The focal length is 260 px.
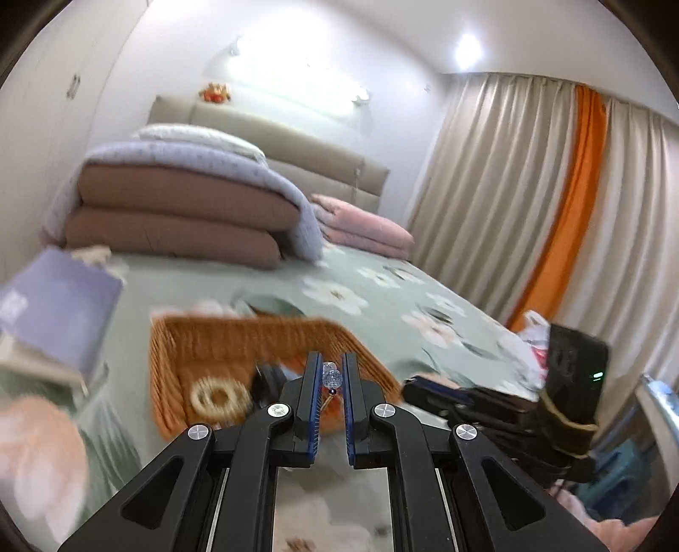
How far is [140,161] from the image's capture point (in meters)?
0.424

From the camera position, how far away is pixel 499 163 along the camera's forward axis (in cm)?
159.2

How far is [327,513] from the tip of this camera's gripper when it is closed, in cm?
19.3

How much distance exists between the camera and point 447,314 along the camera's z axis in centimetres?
94.1

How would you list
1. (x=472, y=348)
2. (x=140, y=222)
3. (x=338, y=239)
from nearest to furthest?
(x=140, y=222)
(x=472, y=348)
(x=338, y=239)

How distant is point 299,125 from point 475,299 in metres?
1.852

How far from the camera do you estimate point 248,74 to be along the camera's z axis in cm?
130.7

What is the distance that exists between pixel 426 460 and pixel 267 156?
1.816 meters

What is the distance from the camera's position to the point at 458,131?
1900mm

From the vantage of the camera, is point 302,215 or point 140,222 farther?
point 302,215

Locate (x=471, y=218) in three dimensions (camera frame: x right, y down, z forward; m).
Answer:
(1.079, -0.564, 1.812)

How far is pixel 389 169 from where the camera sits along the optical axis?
2.176 meters

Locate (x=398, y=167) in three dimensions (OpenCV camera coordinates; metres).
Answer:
(0.597, -1.144, 2.210)

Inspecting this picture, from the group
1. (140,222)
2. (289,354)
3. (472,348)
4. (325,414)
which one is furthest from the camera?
(472,348)

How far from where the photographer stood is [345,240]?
1435mm

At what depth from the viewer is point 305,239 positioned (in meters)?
0.812

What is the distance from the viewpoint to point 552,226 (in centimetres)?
126.0

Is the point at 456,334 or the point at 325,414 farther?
the point at 456,334

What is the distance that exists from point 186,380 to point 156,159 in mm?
505

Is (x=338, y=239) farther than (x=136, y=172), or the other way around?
(x=338, y=239)

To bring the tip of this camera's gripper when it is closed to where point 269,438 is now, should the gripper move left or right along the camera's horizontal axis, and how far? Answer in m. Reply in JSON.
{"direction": "left", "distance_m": 0.018}

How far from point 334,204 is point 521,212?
1.345m

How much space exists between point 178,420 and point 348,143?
2.190 metres

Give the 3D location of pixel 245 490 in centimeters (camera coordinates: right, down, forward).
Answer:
(-2.1, 4.7, 4.6)

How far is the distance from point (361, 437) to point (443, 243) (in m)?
2.222

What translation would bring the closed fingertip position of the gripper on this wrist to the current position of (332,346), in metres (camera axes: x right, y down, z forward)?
(-0.003, 0.054, 0.284)

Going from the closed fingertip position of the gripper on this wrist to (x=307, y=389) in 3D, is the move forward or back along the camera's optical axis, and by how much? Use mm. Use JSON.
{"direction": "back", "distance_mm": 42}
